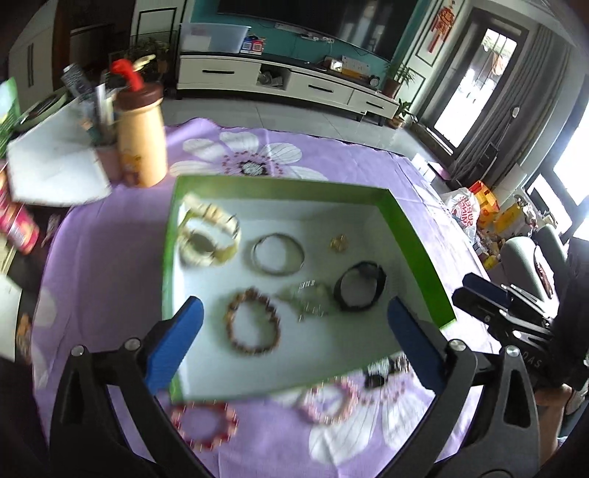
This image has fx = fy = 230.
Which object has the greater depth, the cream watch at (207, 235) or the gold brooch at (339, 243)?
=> gold brooch
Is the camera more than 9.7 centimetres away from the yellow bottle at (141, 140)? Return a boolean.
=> True
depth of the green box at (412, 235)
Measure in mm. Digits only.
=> 261
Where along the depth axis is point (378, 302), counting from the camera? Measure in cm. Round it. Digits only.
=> 26
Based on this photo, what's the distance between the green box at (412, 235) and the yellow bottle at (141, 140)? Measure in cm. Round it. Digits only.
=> 36
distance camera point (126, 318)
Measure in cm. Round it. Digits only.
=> 17
